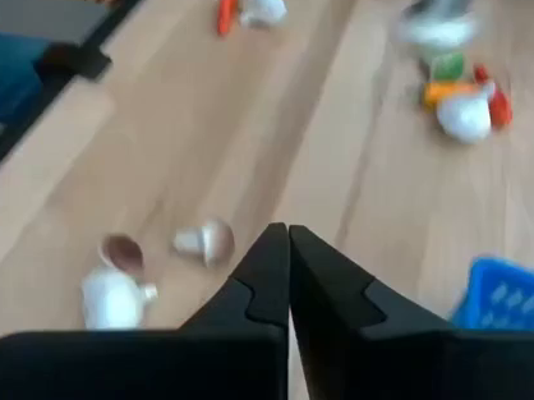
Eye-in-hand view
Q: Relative to the blue basket at pixel 516,299, is steering to the left a move toward or away from it?
A: Away from
Q: Would turning the camera left swing it toward or away from the blue basket at pixel 516,299?
A: Away from
